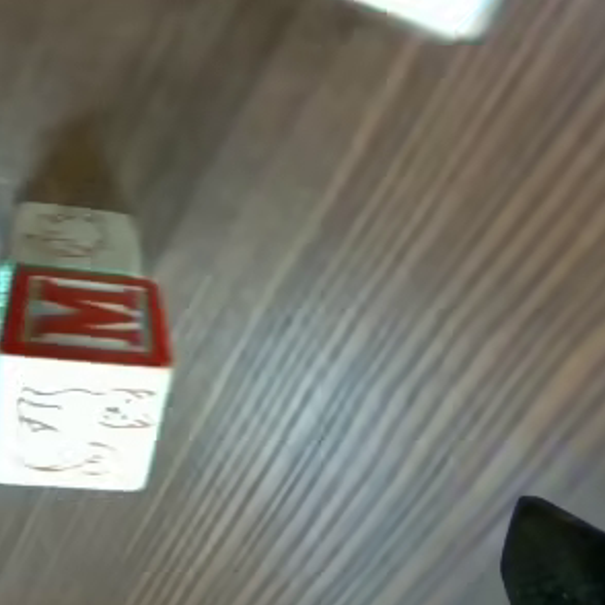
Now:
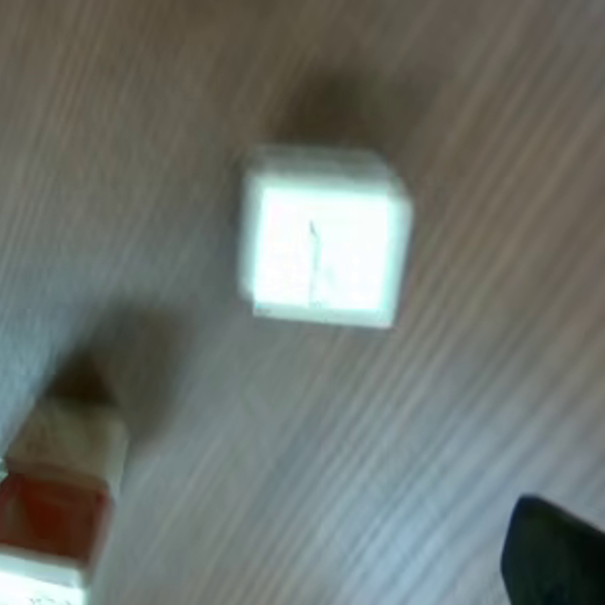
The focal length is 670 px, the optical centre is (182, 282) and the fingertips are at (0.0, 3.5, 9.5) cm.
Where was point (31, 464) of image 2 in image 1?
[42, 265]
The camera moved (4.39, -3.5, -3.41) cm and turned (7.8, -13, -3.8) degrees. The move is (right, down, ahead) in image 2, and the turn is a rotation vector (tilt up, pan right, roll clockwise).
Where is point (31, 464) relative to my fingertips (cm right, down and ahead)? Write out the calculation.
Same point in image 1: (42, 265)
Lens distortion: small
Without the rotation = (42, 265) rotated by (-7.8, 13, 3.8) degrees = (194, 352)
Shift in x = 194 − 31 = 163 px
Pixels from centre = 194 − 182 = 12 px
Depth = (focal length × move right − pixels from centre × move ahead) ÷ shift = (670 × 4.39 − 12 × (-3.41)) ÷ 163 = (2941.3 − (-40.92)) ÷ 163 = 2982.22 ÷ 163 = 18.3 cm
Right of the camera = (x − centre x) × depth ÷ focal length = (31 − 182) × 18.3 ÷ 670 = -4.1 cm
Down from the camera = (y − centre y) × depth ÷ focal length = (464 − 282) × 18.3 ÷ 670 = 5.0 cm
From the fingertips = (right, down, depth) − fingertips = (-4.1, 5.0, 18.3) − (0.0, 3.5, 9.5) = (-4.1, 1.5, 8.8) cm
Between the fingers? no
